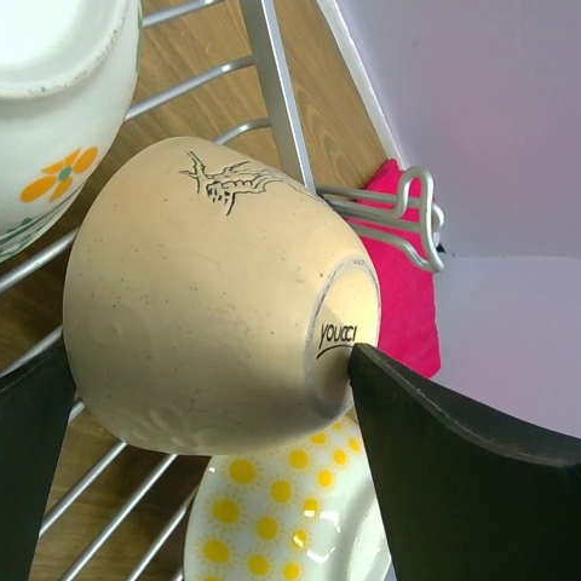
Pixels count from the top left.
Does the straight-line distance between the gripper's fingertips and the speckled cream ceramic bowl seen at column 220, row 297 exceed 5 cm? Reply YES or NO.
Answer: NO
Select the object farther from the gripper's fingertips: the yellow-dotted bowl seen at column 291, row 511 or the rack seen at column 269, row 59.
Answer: the rack
